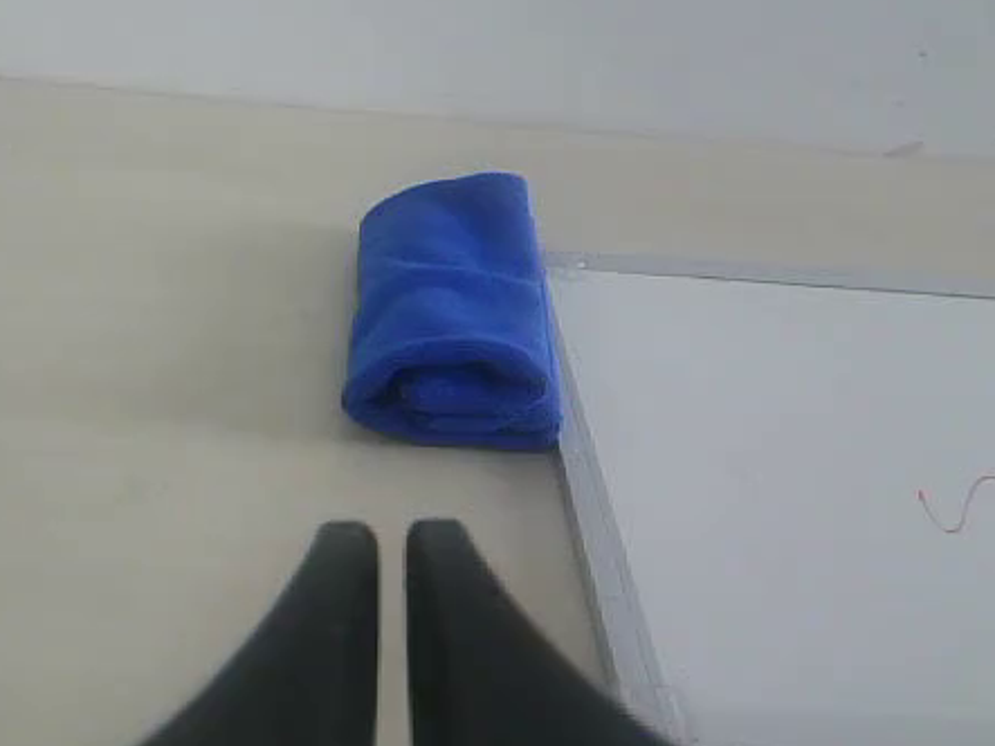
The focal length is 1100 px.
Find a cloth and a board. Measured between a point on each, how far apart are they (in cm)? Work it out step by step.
Cloth: pixel (450, 315), depth ≈ 41.6 cm
Board: pixel (829, 486), depth ≈ 43.1 cm
Offset in the image plane ≈ 16.2 cm
Depth offset = 43.1 - 41.6 = 1.5 cm
Distance = √(offset in the image plane² + depth offset²) = √(16.2² + 1.5²) = 16.3 cm
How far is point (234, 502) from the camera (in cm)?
38.6
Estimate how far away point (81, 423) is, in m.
0.412
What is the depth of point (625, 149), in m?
0.671
